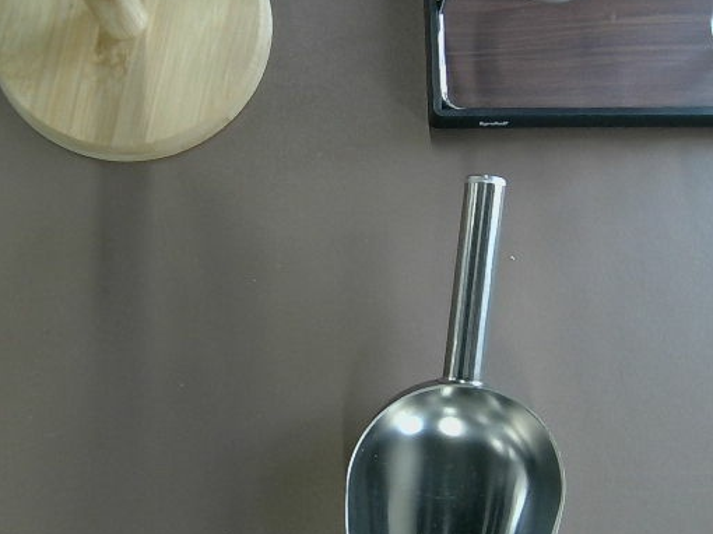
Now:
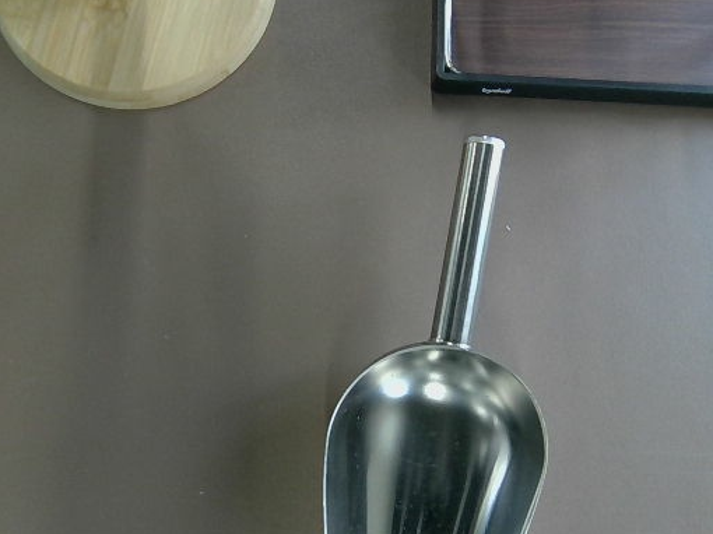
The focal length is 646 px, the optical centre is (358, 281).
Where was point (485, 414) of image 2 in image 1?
[501, 446]
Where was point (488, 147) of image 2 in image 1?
[489, 186]
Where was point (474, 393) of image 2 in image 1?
[489, 426]
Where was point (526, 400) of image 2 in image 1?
[541, 433]
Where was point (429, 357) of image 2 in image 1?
[443, 392]
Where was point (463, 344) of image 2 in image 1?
[476, 381]
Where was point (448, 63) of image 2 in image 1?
[445, 99]
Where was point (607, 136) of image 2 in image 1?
[604, 161]
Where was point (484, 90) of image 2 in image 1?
[481, 123]
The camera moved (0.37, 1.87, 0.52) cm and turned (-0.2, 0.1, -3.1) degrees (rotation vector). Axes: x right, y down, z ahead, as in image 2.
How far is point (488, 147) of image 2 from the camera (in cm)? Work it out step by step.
In image 1: (489, 186)
Lens distortion: small
Without the rotation = (489, 186) rotated by (0.2, -0.1, 3.1) degrees = (493, 191)
Disparity in y = 191 - 147 = 44 px
Pixels from centre = 191 - 281 = -90 px
Depth = (focal length * move down - pixels from centre * move ahead) / disparity = (646 * 1.87 - (-90) * 0.52) / 44 = (1208.02 - (-46.8)) / 44 = 1254.82 / 44 = 28.5 cm
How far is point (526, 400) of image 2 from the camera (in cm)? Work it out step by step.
In image 1: (541, 433)
Lens distortion: small
Without the rotation = (541, 433) rotated by (0.2, -0.1, 3.1) degrees = (531, 440)
Disparity in y = 440 - 400 = 40 px
Pixels from centre = 440 - 281 = 159 px
Depth = (focal length * move down - pixels from centre * move ahead) / disparity = (646 * 1.87 - 159 * 0.52) / 40 = (1208.02 - 82.68) / 40 = 1125.34 / 40 = 28.1 cm
